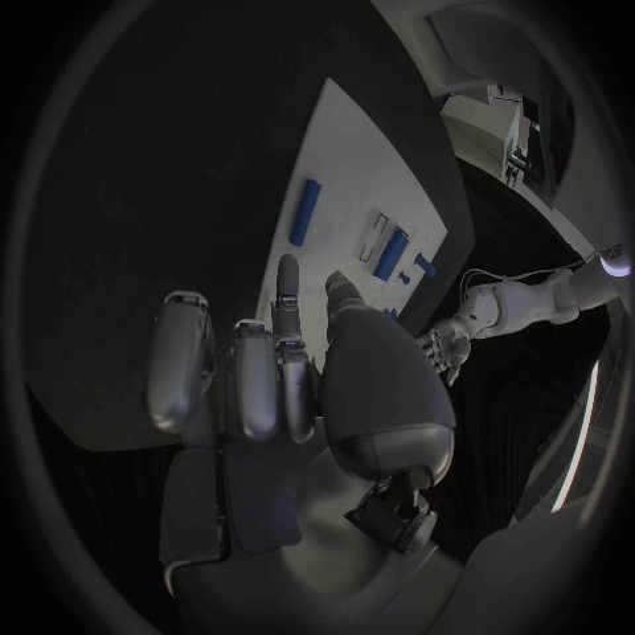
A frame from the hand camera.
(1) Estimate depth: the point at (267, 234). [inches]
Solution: roughly 6.4 in
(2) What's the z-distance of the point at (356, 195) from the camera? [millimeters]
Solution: roughly 179 mm
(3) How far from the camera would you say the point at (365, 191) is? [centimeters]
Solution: roughly 18.2 cm
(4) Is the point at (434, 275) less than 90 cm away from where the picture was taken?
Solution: yep
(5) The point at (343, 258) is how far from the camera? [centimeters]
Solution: roughly 22.5 cm
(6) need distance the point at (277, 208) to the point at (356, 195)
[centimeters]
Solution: roughly 9.1 cm
